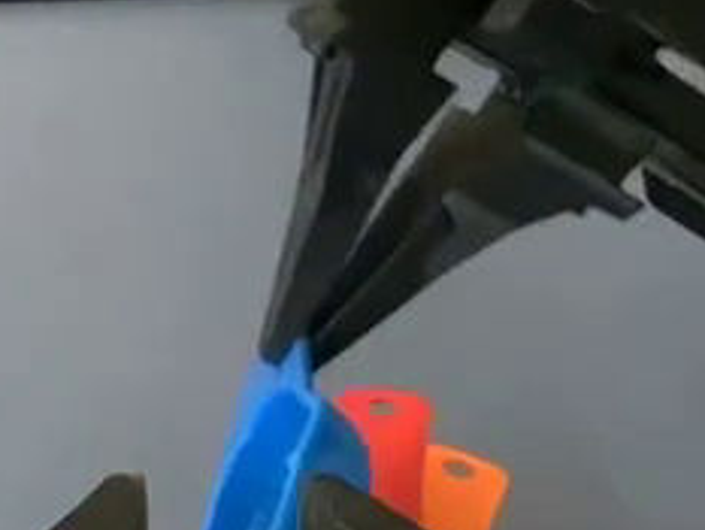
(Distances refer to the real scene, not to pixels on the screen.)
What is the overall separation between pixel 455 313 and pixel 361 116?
0.228m

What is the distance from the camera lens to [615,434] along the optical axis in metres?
0.376

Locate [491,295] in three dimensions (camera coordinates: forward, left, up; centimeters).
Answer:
(43.2, -5.5, -1.3)

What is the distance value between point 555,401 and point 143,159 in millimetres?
248

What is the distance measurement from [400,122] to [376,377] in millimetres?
202

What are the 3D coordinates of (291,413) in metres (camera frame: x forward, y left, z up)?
(0.197, 0.013, -0.030)

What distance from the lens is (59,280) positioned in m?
0.442

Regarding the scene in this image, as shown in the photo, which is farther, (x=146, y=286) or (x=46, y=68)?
(x=46, y=68)

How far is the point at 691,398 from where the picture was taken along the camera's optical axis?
0.390 metres

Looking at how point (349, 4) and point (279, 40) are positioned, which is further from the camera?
point (279, 40)

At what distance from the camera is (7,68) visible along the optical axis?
1.948 ft

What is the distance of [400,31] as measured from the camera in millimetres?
200

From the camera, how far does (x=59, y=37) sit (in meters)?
0.622

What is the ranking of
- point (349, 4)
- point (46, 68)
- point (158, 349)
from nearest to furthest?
point (349, 4)
point (158, 349)
point (46, 68)

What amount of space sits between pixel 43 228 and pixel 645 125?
0.333m

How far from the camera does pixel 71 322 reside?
420mm

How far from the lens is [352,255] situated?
8.73 inches

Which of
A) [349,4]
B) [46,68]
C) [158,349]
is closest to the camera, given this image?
[349,4]

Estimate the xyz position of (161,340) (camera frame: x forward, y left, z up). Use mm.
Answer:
(410, 81, -32)

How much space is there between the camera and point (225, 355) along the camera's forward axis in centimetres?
40.4

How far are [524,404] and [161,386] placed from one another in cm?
14.0

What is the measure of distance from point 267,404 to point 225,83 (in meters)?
0.398

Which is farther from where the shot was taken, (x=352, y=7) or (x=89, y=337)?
(x=89, y=337)
